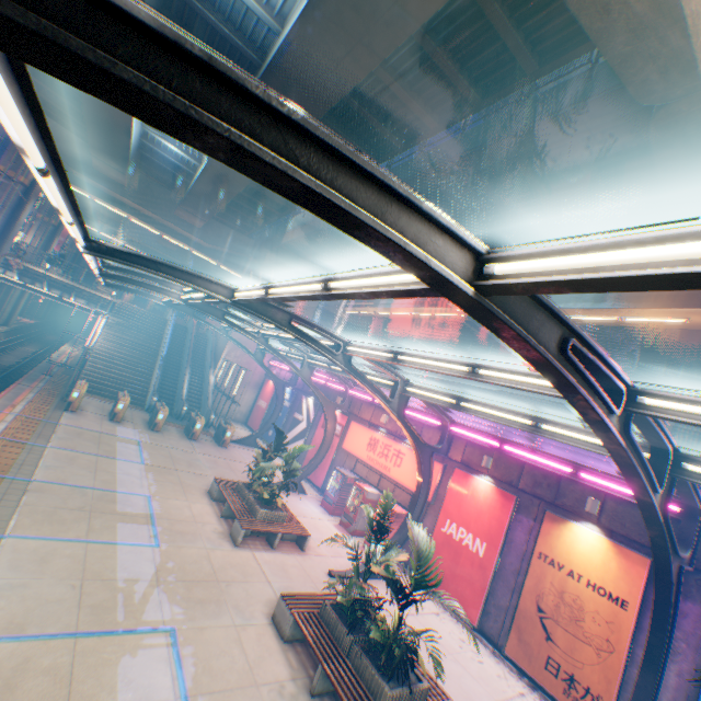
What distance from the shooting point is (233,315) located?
1576 cm

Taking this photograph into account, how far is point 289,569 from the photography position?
10867mm

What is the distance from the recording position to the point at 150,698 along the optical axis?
5.57 m

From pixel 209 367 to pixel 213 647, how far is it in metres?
25.0

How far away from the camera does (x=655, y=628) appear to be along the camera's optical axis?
744 cm

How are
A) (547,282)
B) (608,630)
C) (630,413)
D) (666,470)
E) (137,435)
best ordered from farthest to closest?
(137,435)
(608,630)
(666,470)
(630,413)
(547,282)

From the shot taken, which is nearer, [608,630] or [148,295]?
[608,630]

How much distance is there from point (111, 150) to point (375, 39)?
19295 mm

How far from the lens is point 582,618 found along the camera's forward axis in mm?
9398

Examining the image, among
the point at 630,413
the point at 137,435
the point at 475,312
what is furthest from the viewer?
the point at 137,435

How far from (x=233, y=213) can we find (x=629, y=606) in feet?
97.6

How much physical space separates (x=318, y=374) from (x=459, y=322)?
37954 mm

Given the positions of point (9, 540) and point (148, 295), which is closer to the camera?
point (9, 540)

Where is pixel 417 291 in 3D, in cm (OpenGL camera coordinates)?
(65, 56, -337)

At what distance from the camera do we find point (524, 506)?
38.2 feet

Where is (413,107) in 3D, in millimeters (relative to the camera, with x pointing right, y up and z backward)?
(2102, 8095, -11695)

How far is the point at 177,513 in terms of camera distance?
1157cm

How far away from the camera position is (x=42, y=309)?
51.2 meters

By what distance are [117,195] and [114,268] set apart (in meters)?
62.0

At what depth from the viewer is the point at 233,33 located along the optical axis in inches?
456

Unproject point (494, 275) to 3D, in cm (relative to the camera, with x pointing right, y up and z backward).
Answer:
(112, 59, -273)

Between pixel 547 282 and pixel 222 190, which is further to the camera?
pixel 222 190

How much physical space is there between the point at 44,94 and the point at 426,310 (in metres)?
27.3
